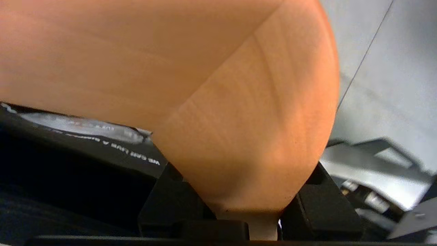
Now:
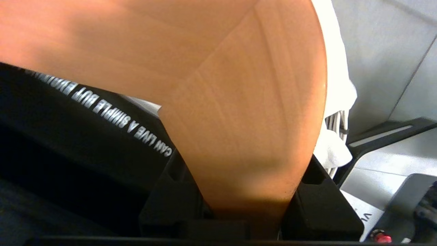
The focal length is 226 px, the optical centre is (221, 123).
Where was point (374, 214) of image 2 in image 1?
hidden
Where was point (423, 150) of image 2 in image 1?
[340, 158]
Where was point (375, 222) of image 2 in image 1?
hidden
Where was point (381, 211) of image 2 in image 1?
hidden
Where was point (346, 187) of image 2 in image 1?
hidden
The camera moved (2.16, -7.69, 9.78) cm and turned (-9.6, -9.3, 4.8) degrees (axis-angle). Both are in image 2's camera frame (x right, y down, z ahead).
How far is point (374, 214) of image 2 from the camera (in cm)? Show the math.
Same point in image 1: hidden, so can't triangulate
Depth ≈ 40.8 cm
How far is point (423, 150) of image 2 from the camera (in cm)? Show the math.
Same point in image 1: (340, 158)
Lens distortion: small
With the camera's turn undone = (340, 158) rotated by (9.6, 9.3, -4.8) degrees = (392, 109)
Disparity in y = 109 − 150 = -41 px
Pixels from centre = 109 − 123 = -14 px
Depth = (focal length × move down − pixels from centre × move ahead) ÷ disparity = (226 × (-7.69) − (-14) × 9.78) ÷ (-41) = (-1737.94 − (-136.92)) ÷ (-41) = -1601.02 ÷ (-41) = 39.0 cm
